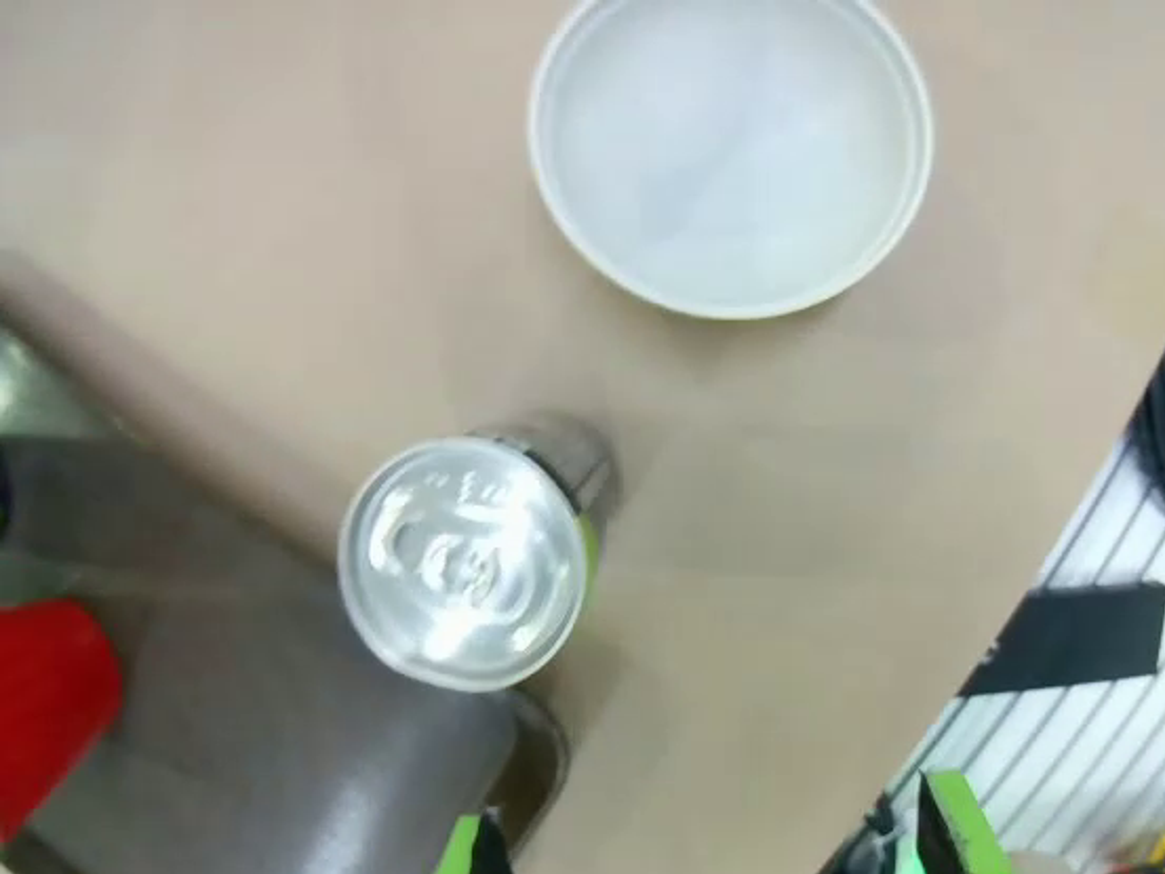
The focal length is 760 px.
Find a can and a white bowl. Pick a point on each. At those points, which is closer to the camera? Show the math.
Can: pixel (466, 563), depth ≈ 12.1 cm
White bowl: pixel (729, 148), depth ≈ 21.0 cm
Compare the depths: 12.1 < 21.0
Answer: can
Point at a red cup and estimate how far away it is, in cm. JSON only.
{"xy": [43, 706], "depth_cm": 21.0}
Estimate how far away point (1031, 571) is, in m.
0.250
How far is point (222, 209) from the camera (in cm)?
21.4
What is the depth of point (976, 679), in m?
0.406
